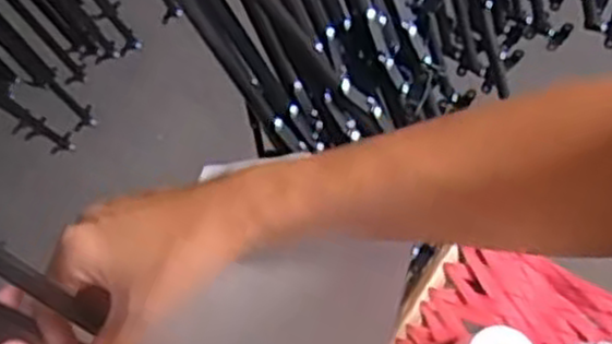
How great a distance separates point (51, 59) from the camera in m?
0.93

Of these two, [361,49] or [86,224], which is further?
[361,49]

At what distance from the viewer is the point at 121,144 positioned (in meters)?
1.40

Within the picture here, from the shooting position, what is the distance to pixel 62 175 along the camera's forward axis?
4.614ft

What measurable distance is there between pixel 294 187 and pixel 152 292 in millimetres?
79

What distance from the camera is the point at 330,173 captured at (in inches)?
14.33

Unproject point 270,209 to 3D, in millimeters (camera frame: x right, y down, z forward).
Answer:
(-16, 16, 365)

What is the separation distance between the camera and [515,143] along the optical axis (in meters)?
0.35

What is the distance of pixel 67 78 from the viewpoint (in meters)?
0.95

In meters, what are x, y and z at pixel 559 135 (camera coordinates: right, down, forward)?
(0.101, -0.015, 0.345)

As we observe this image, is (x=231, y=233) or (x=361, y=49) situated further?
(x=361, y=49)

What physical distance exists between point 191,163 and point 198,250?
1081mm

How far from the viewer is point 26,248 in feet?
4.55

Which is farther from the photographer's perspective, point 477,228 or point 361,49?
point 361,49

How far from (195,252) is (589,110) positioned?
0.17 metres

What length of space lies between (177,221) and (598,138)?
0.585 ft

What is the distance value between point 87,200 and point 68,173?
5.8 centimetres

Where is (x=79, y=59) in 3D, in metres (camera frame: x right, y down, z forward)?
(-0.264, -0.131, 0.951)

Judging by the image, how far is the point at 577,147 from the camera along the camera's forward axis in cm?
34.1

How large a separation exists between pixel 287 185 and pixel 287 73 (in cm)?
18.7

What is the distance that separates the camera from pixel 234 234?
0.37 meters
